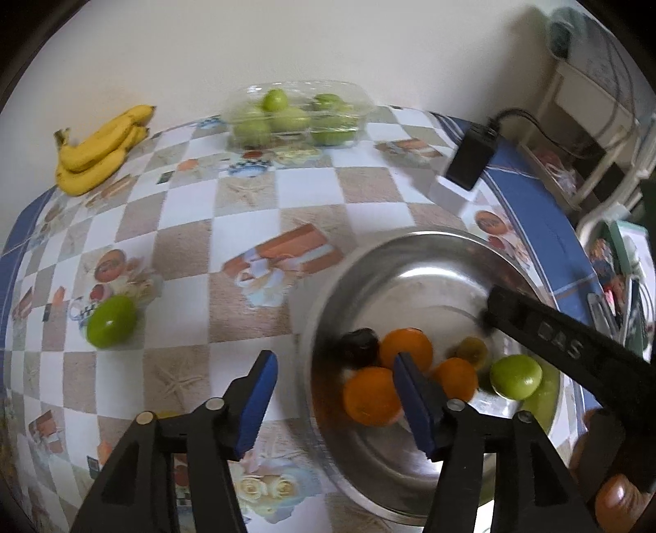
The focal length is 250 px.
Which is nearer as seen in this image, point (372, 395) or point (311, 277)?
point (372, 395)

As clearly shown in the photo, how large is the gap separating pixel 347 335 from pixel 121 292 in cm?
21.4

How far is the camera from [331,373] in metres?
0.161

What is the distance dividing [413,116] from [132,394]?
1.740 feet

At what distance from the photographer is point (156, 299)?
18.0cm

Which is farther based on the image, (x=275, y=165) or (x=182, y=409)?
(x=275, y=165)

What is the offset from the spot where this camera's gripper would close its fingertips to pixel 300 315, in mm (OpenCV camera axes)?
(-24, -14, 56)

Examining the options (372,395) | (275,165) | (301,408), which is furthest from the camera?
(275,165)

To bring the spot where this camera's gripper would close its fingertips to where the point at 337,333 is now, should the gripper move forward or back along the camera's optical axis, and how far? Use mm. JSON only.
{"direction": "forward", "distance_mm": 42}

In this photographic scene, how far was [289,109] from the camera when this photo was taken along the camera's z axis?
0.260 m

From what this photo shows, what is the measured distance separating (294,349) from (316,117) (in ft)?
0.777

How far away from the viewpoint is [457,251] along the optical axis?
0.201 metres

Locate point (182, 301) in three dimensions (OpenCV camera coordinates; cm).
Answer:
(-12.4, 1.1, 18.2)

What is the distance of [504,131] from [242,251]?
613 mm

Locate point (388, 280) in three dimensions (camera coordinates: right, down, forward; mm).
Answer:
(45, -6, 198)

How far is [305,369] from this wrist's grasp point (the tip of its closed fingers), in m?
0.021

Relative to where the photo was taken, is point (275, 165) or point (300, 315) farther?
point (275, 165)

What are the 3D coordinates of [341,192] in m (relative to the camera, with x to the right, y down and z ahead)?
(0.009, -0.098, 0.245)

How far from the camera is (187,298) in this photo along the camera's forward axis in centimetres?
18.4

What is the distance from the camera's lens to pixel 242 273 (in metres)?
0.197

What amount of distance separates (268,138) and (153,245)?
17.8 centimetres

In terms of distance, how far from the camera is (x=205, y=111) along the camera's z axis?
1.003 feet

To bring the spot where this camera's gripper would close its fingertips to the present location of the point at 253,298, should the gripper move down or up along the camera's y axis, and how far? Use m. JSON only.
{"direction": "up", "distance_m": 0.027}

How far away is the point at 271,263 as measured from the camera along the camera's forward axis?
0.203 metres

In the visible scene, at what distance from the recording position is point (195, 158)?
0.854 ft

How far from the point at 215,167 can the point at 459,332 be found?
0.311m

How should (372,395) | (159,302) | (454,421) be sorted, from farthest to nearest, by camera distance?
(159,302) → (372,395) → (454,421)
